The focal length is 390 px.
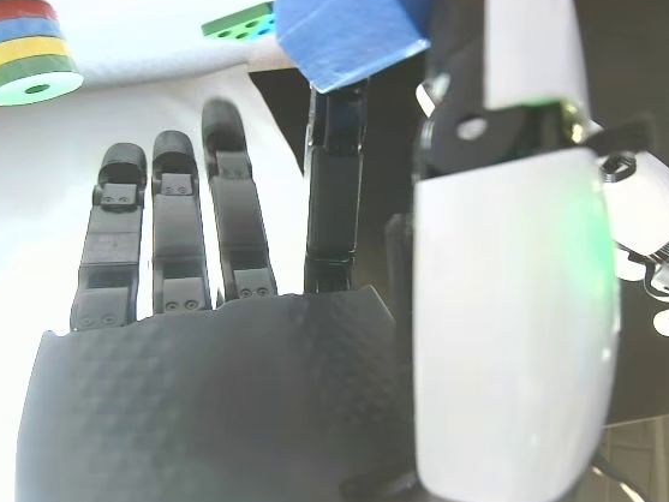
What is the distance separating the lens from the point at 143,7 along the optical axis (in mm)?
260

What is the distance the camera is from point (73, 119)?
1.115 ft

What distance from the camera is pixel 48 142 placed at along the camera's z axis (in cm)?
31.9

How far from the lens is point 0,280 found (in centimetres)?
26.7

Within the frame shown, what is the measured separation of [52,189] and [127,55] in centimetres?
12.9

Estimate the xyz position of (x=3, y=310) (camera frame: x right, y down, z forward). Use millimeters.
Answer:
(-243, 43, 265)

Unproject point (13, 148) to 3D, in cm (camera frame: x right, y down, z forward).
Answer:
(-25.8, -8.4, 30.0)

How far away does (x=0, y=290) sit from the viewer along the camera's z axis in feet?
0.873

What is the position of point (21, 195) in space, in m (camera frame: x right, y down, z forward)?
(-0.246, -0.045, 0.292)

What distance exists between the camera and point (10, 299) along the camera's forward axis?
269 millimetres

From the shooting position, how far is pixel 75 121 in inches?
13.37

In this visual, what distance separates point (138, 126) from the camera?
14.86 inches

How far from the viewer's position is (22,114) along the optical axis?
314 mm
